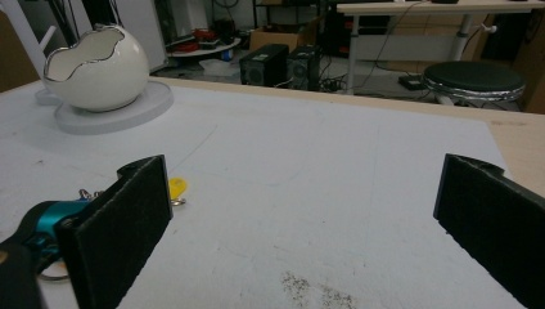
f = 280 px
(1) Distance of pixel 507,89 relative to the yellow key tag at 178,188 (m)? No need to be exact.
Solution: Somewhere around 1.02 m.
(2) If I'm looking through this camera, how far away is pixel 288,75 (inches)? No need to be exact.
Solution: About 71 in from the camera.
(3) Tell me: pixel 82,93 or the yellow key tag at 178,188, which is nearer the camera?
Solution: The yellow key tag at 178,188 is closer to the camera.
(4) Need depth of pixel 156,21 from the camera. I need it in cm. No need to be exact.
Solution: Estimated at 230 cm.
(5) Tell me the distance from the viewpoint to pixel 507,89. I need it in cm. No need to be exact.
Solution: It's 84 cm away.
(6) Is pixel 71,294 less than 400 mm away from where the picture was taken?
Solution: yes
